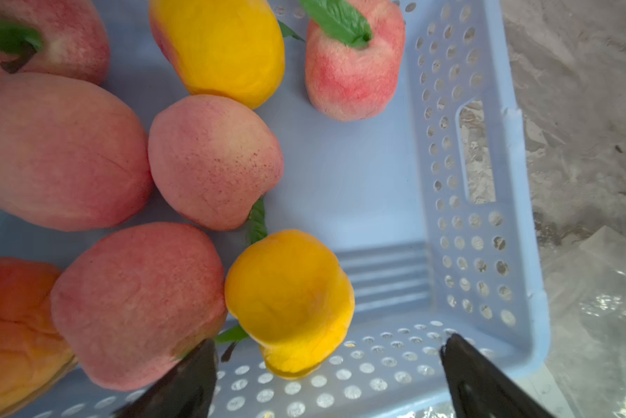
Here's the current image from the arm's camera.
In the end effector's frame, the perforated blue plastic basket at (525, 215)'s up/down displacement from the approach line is 23 mm up.
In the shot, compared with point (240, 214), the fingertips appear lower.
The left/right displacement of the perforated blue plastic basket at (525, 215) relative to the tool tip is 116 mm to the right.
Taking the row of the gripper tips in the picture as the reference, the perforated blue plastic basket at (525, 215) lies above it.
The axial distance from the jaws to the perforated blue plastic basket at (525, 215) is 63 mm.
